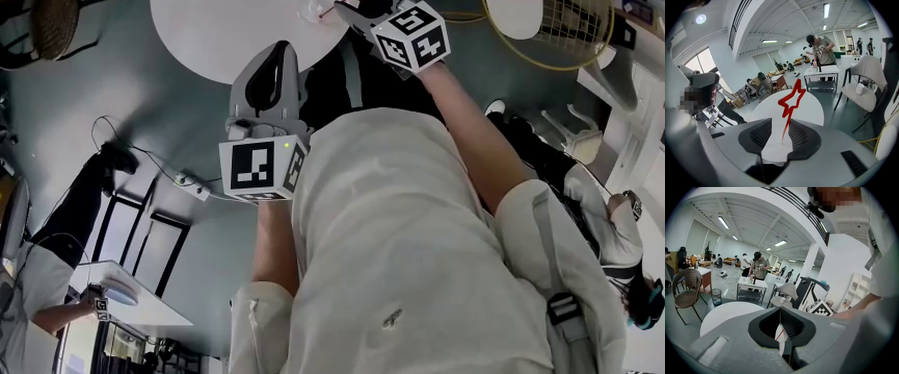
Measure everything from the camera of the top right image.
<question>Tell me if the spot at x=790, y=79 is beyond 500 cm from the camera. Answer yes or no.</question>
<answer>No</answer>
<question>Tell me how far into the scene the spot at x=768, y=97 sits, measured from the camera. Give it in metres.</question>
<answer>Approximately 0.527 m</answer>
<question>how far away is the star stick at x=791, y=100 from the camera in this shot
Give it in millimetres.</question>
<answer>Approximately 409 mm</answer>
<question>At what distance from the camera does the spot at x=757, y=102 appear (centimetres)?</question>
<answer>Approximately 233.8 cm</answer>
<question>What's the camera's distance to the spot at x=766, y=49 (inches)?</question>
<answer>Approximately 162.6 in</answer>
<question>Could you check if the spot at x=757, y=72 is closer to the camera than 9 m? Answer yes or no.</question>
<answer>Yes</answer>
